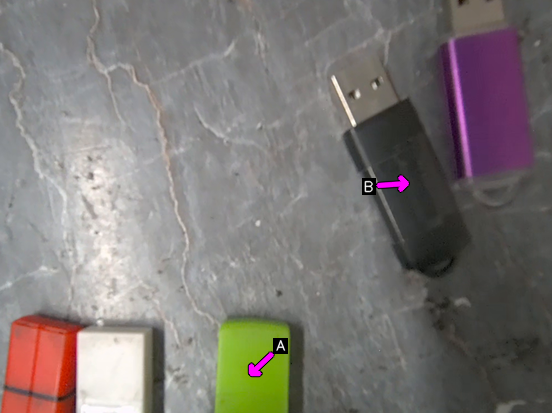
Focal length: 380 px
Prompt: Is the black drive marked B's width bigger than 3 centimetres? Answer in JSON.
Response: {"result": false}

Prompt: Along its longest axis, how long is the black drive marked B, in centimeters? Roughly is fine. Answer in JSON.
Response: {"result_cm": 5}

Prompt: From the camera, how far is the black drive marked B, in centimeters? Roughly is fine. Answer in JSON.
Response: {"result_cm": 9}

